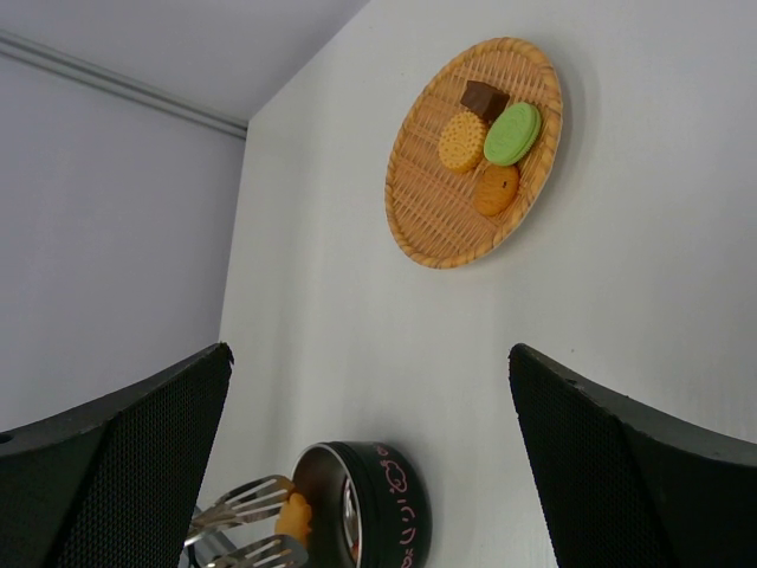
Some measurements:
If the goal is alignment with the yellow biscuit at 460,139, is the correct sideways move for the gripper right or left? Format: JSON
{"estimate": "right"}
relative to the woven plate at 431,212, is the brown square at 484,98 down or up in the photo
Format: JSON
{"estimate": "up"}
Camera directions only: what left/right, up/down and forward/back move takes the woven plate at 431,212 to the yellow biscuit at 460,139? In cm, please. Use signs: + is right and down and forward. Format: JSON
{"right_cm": 2.0, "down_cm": -5.4, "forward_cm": -2.5}
